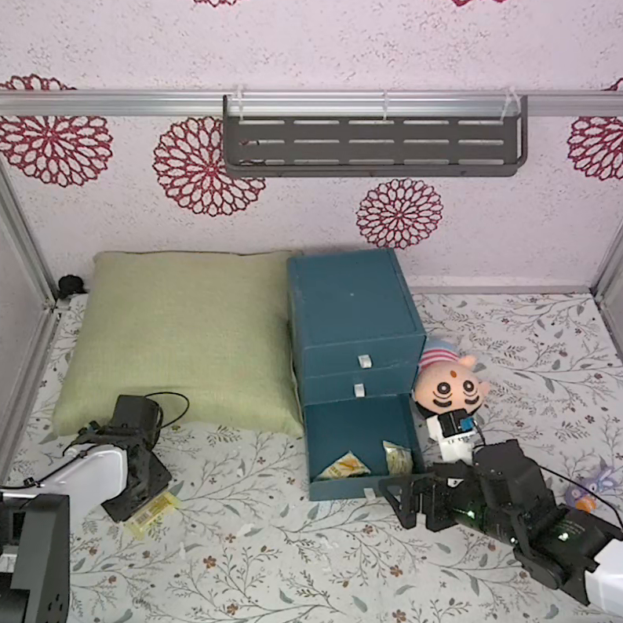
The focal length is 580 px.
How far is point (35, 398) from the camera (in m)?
1.089
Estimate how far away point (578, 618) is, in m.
0.827
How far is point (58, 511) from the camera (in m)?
0.478
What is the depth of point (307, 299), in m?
0.919
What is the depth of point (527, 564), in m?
0.626
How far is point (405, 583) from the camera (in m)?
0.862
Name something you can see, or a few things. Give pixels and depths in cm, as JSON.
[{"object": "teal drawer cabinet", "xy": [357, 322], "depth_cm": 89.4}]
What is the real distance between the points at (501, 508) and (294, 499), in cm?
39.0
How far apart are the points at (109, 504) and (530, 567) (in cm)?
56.4
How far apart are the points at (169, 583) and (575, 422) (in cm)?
73.8
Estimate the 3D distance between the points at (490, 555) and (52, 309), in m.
0.985
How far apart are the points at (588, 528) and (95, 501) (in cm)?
50.8
